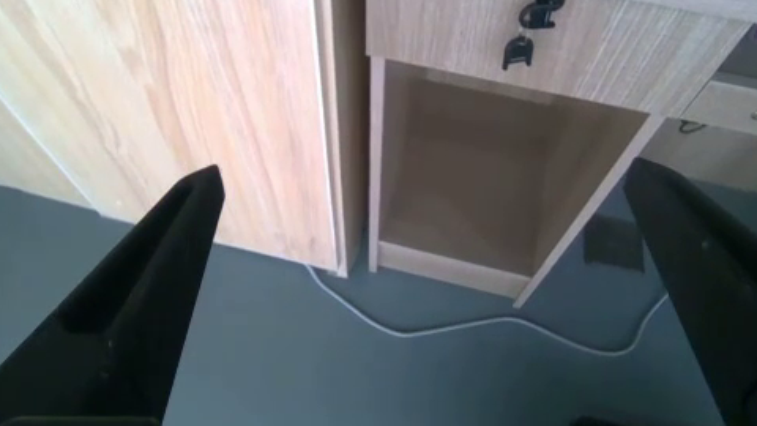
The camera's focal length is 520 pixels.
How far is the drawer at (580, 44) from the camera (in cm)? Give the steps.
Real size ≈ 30.4 cm
Endpoints: (367, 4), (714, 70)
Size in the image = √((714 - 367)² + (70 - 4)²) = 353 px
Distance from the camera = focal length × real size / size in the image = 520 × 30.4 / 353 = 44.8 cm
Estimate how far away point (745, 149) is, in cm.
102.9
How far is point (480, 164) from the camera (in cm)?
99.8
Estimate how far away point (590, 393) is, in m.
0.92
